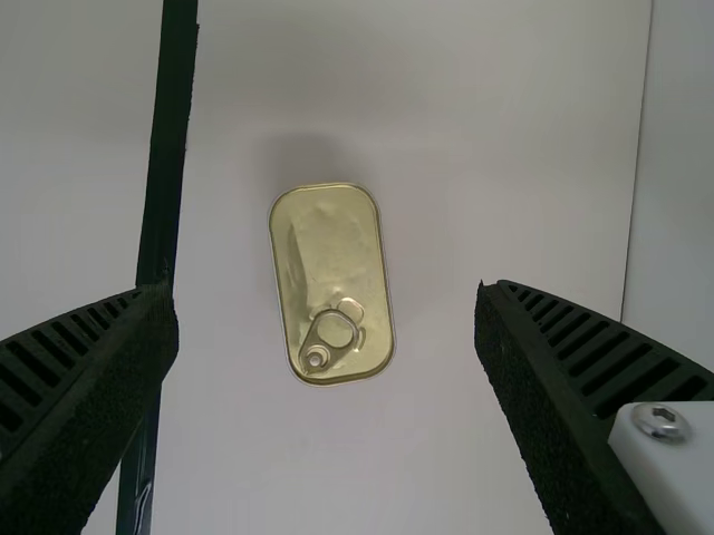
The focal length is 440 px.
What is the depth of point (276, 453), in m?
0.260
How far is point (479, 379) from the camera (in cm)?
28.7
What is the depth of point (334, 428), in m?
0.267
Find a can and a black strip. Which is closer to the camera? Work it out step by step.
Can: pixel (326, 233), depth ≈ 21.7 cm
Black strip: pixel (180, 28), depth ≈ 24.5 cm
Depths: 21.7 < 24.5
Closer to the camera: can
